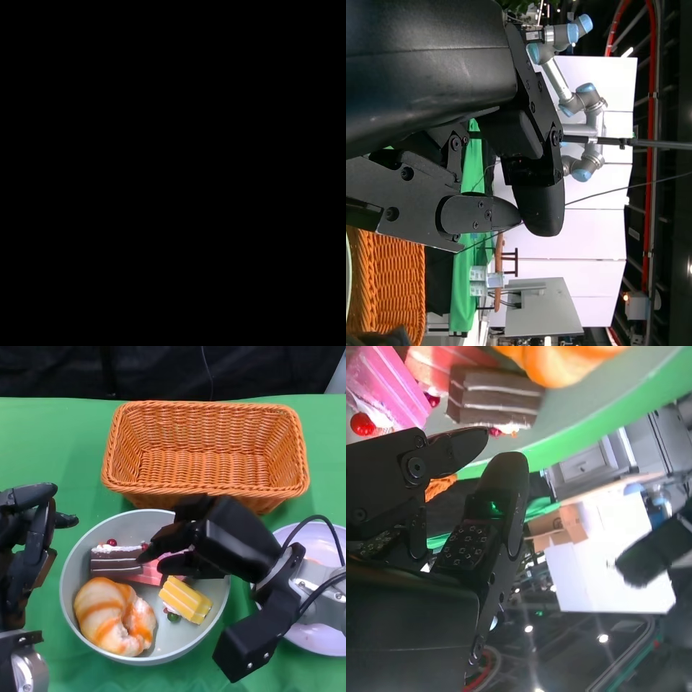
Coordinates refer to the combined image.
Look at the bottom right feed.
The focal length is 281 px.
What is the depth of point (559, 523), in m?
2.49
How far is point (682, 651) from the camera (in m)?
3.76
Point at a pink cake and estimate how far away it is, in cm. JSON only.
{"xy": [368, 385], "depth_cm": 15.0}
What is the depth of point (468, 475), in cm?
64.8
